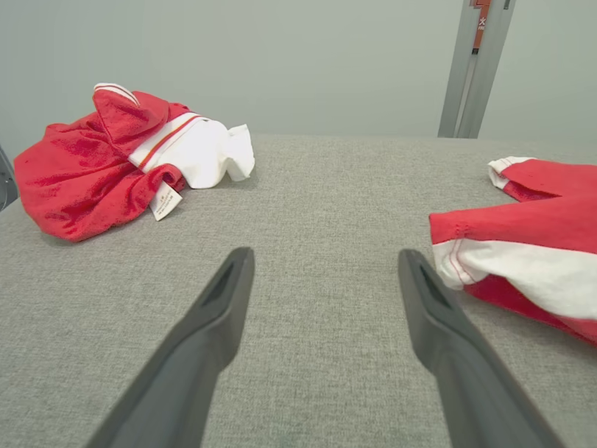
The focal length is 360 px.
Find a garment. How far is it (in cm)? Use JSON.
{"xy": [90, 173], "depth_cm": 27.8}
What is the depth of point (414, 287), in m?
0.092
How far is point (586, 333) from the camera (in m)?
0.174
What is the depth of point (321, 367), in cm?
18.0
